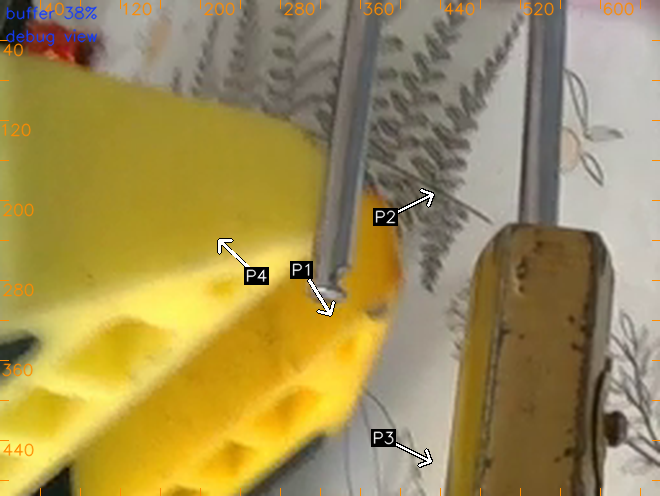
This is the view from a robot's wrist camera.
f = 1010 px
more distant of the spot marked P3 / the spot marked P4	spot marked P3
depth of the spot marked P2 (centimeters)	17.7
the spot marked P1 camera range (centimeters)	13.4
